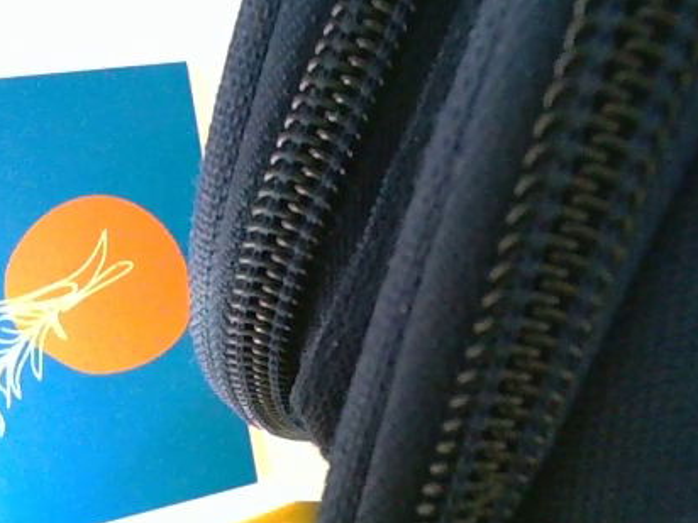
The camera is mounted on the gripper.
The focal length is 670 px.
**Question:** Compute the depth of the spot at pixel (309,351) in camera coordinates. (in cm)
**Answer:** Roughly 8 cm from the viewpoint.

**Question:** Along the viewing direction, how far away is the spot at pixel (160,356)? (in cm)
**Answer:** Approximately 61 cm.

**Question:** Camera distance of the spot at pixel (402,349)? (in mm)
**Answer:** Approximately 61 mm.

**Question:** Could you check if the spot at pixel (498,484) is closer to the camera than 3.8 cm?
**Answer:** no

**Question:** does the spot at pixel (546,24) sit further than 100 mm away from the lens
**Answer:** no

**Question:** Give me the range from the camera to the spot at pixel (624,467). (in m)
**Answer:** Somewhere near 0.06 m.

